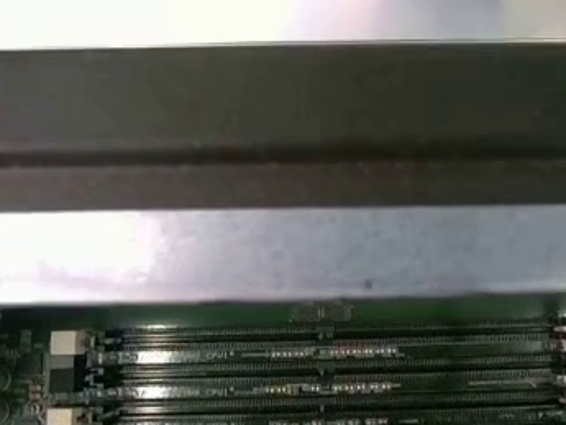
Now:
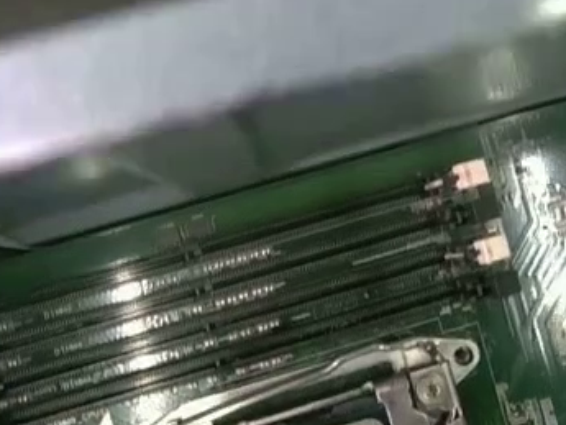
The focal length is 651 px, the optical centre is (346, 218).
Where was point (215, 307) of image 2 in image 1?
[332, 391]
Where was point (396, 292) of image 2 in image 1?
[505, 422]
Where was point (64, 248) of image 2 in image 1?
hidden
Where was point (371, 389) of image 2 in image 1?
out of view
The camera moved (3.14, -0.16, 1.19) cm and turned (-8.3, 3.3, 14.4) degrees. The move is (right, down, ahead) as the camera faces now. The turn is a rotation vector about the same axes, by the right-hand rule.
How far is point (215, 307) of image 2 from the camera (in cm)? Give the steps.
In image 1: (332, 391)
Lens distortion: small
Without the rotation = (332, 391) rotated by (8.3, -3.3, -14.4) degrees = (326, 297)
Parallax in x = 326 - 215 = 111 px
Pixels from centre = 326 - 346 = -20 px
Depth = (focal length * move right - pixels from centre * move ahead) / parallax = (651 * 3.14 - (-20) * 1.19) / 111 = (2044.14 - (-23.8)) / 111 = 2067.94 / 111 = 18.6 cm
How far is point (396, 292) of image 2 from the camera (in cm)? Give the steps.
In image 1: (505, 422)
Lens distortion: small
Without the rotation = (505, 422) rotated by (8.3, -3.3, -14.4) degrees = (494, 282)
Parallax in x = 494 - 396 = 98 px
Pixels from centre = 494 - 346 = 148 px
Depth = (focal length * move right - pixels from centre * move ahead) / parallax = (651 * 3.14 - 148 * 1.19) / 98 = (2044.14 - 176.12) / 98 = 1868.02 / 98 = 19.1 cm
